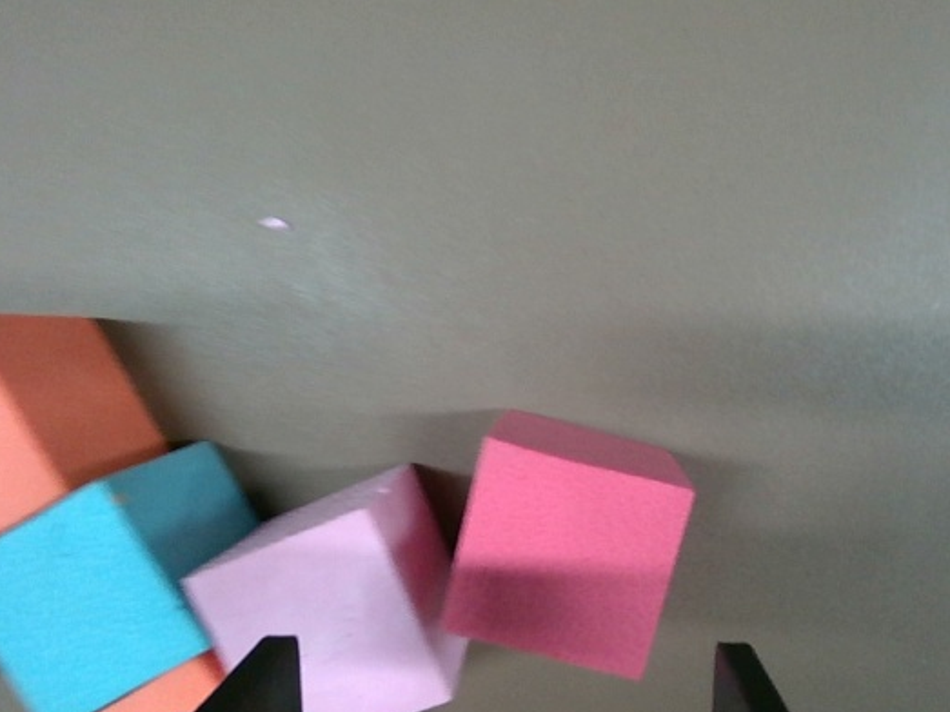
Q1. For someone being photographed and looking back at this camera, is the blue block at <86, 587> on their left or right?
A1. right

Q2. If the orange block at <39, 415> slid into the light pink block at <329, 605>, which way would the light pink block at <329, 605> get knocked from the camera's view, right or left?
A2. right

Q3. If this image were shown on a transparent display and viewed from its front, is the light pink block at <329, 605> to the left or right of the red block at <574, 542>?
A3. left

Q4. If the red block at <574, 542> and the orange block at <39, 415> traded places, would the red block at <574, 542> then be on the right or left of the orange block at <39, 415> in the photo?
A4. left

Q5. Drag the blue block at <86, 587> horizontally toward the nearest side edge of the frame. Which of its sides is at the front, right or left?
A5. left

